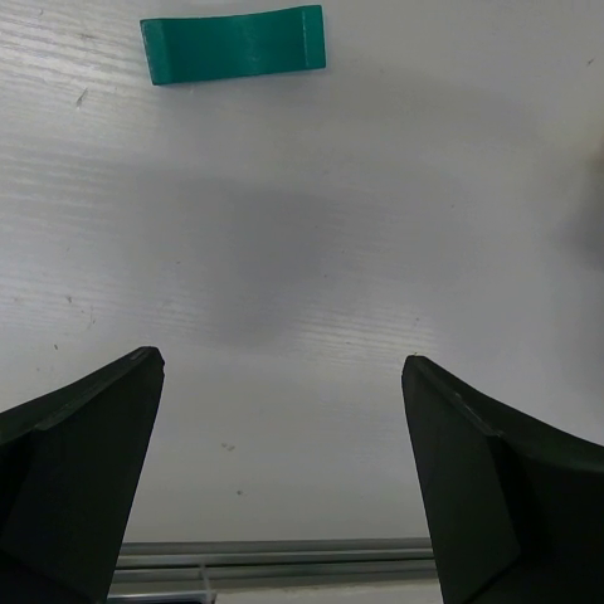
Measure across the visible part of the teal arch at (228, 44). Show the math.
True span ≈ 7.5 cm
Edge pixels: (145, 53), (323, 36)
Apparent span = sqrt((323 - 145)^2 + (53 - 36)^2) = 179 px
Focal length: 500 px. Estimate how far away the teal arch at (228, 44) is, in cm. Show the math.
Distance = focal length * true span / apparent span = 500 * 7.5 / 179 = 20.9 cm
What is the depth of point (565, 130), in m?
0.279
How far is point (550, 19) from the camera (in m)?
0.252
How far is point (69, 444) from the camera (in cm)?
9.2
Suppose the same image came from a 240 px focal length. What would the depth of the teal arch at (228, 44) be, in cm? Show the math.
Distance = focal length * true span / apparent span = 240 * 7.5 / 179 = 10.1 cm
